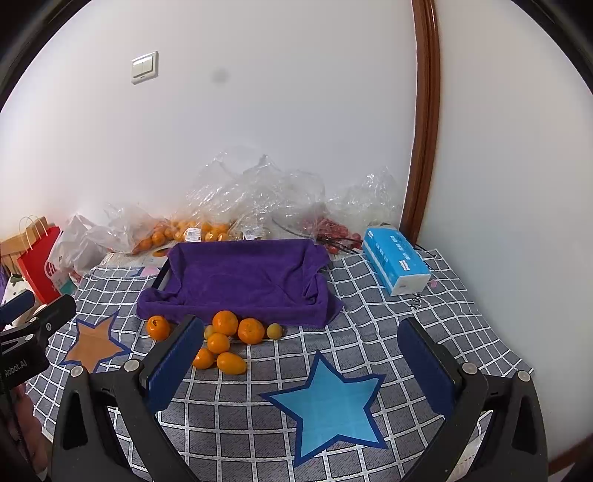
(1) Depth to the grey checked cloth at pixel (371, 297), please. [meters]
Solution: Approx. 0.401 meters.
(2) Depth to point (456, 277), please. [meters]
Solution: Approx. 0.474 meters.
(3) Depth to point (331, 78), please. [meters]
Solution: Approx. 0.466 meters.
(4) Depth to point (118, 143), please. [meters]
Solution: Approx. 0.460 meters.
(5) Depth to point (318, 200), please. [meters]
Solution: Approx. 0.478 meters.
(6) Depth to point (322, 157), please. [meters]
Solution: Approx. 0.587 meters.
